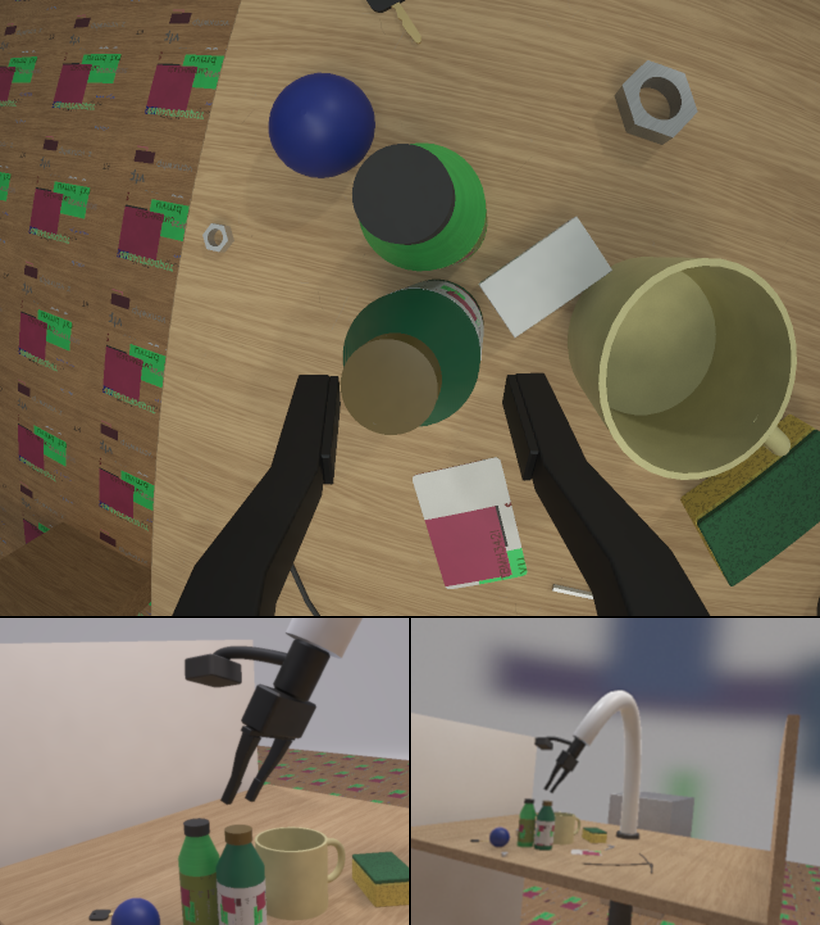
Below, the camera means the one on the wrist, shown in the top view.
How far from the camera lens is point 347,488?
31.4 centimetres

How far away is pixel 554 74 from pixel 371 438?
0.776ft

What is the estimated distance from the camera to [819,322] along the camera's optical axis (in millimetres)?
259

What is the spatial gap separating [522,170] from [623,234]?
0.218 ft

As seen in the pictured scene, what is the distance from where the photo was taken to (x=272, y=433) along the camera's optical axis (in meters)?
0.318

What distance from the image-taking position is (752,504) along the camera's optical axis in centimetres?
23.9

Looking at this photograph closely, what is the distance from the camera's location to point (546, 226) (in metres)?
0.281

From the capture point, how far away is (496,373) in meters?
0.293

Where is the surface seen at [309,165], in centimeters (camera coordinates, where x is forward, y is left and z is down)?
(25.4, 5.0, -7.1)

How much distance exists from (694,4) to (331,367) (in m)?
0.313

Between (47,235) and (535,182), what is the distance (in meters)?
1.406

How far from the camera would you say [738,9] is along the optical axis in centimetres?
24.7

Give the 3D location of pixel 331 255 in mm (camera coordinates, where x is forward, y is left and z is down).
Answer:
(301, 45, -30)

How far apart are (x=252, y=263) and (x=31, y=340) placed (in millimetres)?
1366

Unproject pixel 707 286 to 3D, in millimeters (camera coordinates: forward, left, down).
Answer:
(254, -160, -11)

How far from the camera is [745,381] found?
224 mm

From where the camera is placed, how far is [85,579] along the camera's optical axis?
43.54 inches
